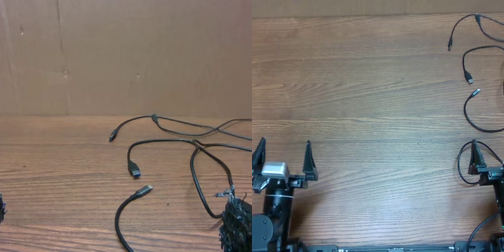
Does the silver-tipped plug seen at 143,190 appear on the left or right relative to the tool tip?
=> right
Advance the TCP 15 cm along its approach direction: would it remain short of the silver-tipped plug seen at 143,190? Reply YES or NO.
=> YES
